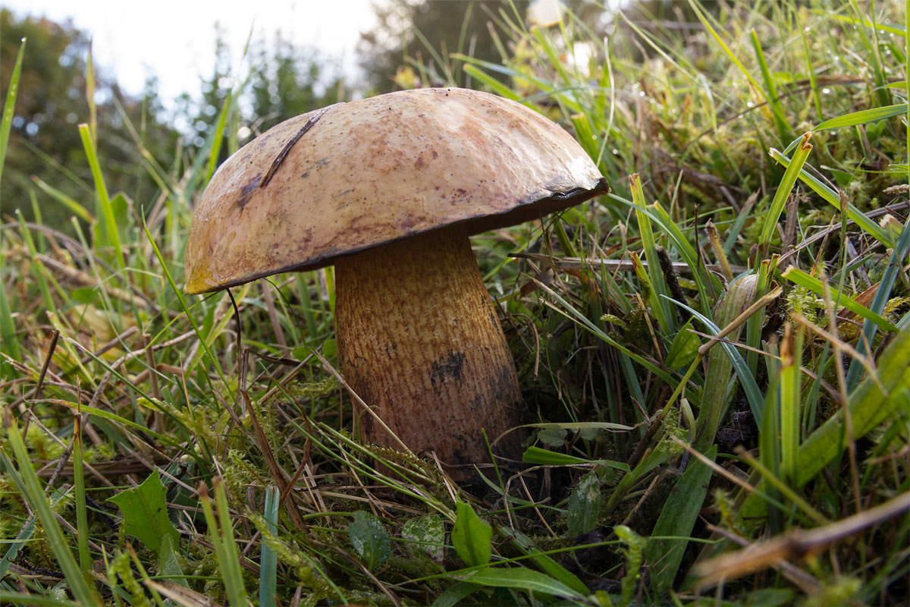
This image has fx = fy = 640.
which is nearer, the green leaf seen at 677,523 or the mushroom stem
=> the green leaf
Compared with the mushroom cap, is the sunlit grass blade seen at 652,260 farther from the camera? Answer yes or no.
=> yes
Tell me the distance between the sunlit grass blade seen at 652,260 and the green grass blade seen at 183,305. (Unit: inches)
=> 6.0 inches
